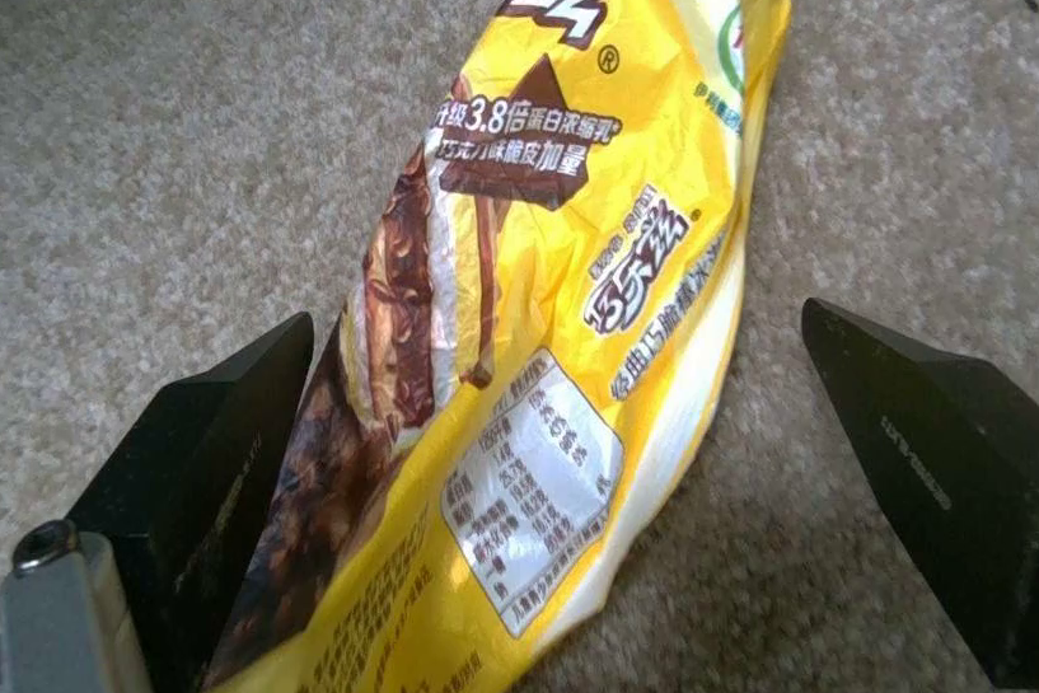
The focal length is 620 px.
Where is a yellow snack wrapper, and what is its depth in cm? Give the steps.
Position in the image: (557, 281)
Opposite edges: (363, 276), (710, 423)
Size in pixels = √((710 - 363)² + (423 - 276)²) = 377 px
Real size ≈ 7.2 cm
Depth = focal length · real size / size in pixels = 620 · 7.2 / 377 = 11.8 cm
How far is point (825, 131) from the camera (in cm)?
15.1
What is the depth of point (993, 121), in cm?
14.7
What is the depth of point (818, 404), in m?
0.13
